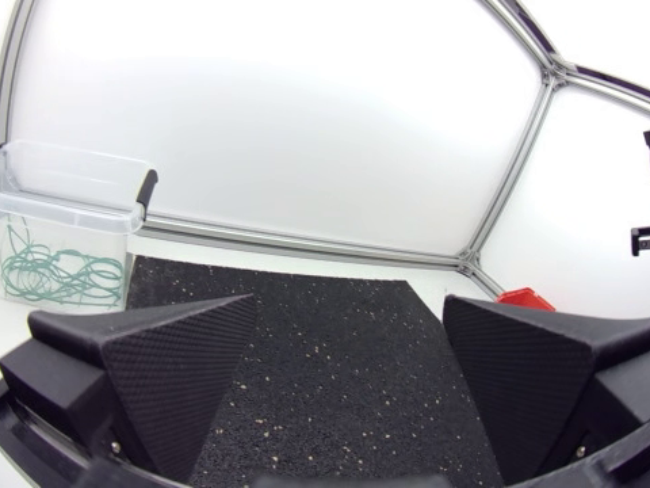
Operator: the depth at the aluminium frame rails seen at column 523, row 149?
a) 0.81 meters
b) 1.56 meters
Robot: a
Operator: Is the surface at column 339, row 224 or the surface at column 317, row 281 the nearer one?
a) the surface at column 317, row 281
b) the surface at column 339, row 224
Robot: a
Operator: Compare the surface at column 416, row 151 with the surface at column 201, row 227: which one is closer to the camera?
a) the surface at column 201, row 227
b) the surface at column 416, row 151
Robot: a
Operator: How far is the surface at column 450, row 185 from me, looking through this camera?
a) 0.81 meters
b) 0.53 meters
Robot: a
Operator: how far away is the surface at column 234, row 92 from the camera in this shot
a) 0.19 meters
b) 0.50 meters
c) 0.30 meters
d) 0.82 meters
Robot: b
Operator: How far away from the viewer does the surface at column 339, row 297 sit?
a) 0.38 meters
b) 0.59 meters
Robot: b
